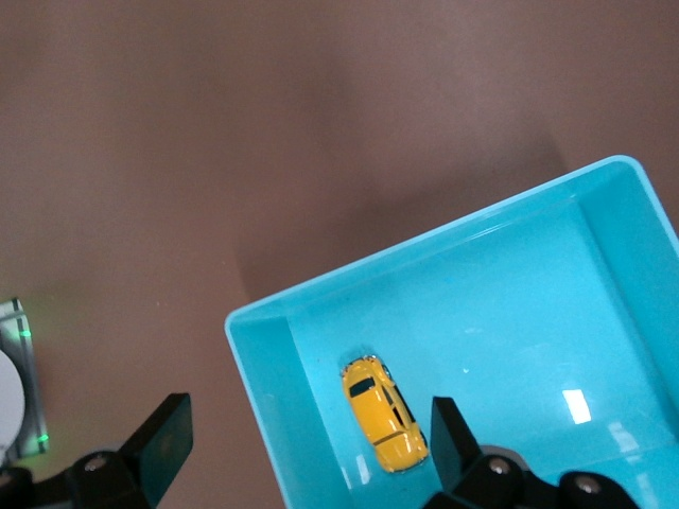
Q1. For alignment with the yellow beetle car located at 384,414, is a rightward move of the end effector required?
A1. yep

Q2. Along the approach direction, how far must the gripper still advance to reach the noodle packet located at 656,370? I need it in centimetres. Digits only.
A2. not in the image

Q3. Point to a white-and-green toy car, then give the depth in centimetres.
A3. can't see any white-and-green toy car

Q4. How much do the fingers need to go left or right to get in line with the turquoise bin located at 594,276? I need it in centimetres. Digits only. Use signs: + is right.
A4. +23.0

